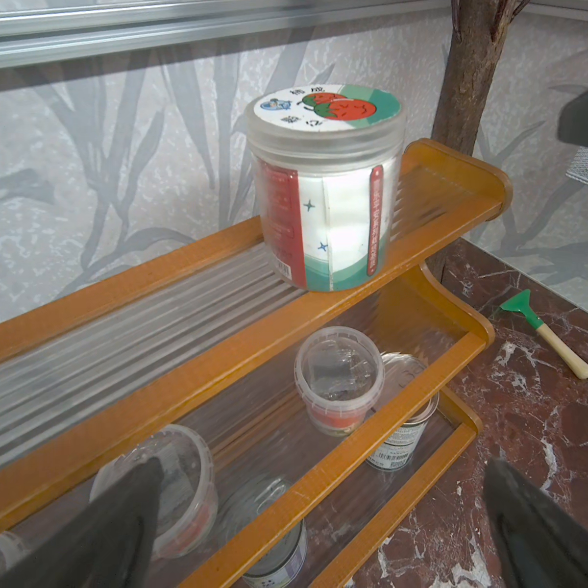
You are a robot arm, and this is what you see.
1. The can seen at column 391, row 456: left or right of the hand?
Right.
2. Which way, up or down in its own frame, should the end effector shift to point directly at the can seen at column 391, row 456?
Down.
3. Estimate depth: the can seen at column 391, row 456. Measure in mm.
Approx. 361mm.
